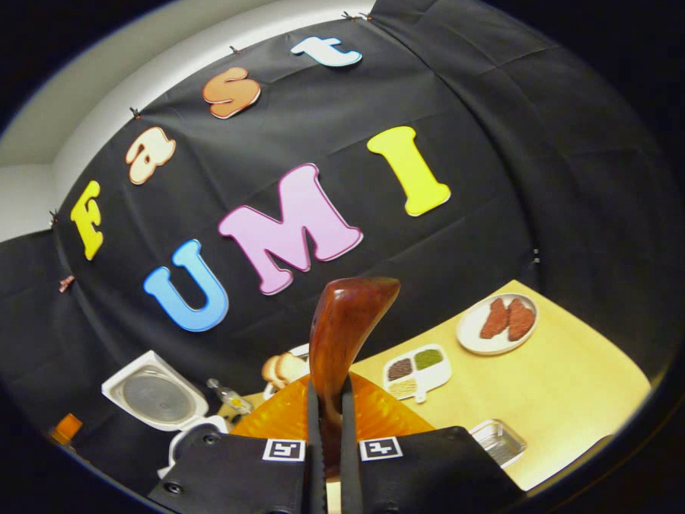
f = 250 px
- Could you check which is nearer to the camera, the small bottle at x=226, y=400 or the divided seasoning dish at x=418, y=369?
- The divided seasoning dish
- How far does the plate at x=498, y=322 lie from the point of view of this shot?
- ~46.4 cm
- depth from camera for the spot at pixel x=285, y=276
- ~72.6 cm
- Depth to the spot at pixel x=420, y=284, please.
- ~72.9 cm
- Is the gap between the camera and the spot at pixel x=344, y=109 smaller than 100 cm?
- Yes
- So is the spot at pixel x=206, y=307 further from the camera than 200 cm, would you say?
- No
